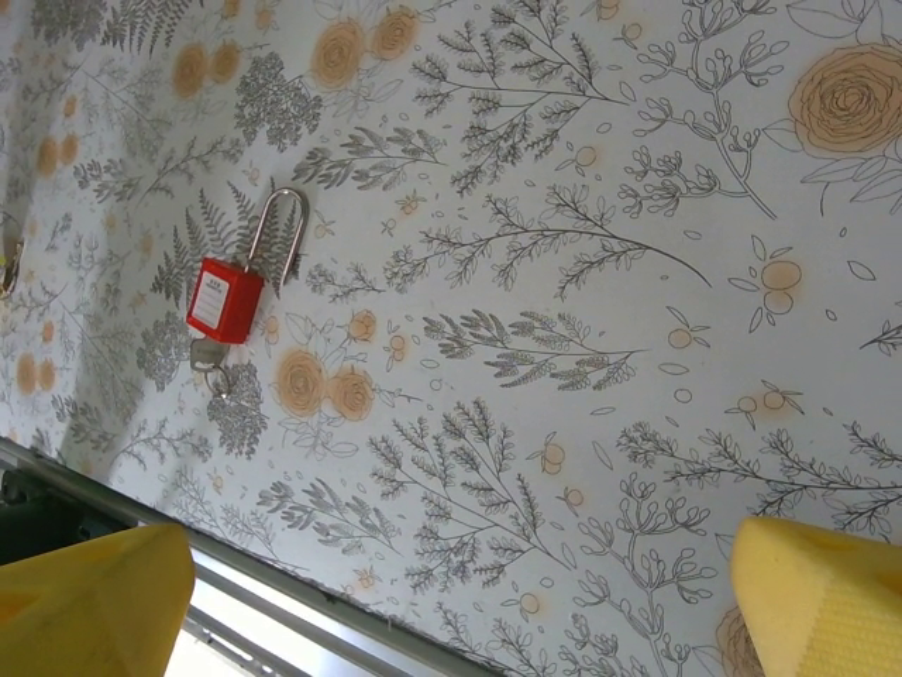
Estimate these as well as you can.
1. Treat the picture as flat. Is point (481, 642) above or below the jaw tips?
Below
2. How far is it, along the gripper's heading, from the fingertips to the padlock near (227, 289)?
About 0.246 m
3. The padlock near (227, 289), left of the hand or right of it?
Left
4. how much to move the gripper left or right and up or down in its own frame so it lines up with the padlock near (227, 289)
0.137 m left, 0.043 m down
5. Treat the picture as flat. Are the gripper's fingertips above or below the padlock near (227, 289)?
Below
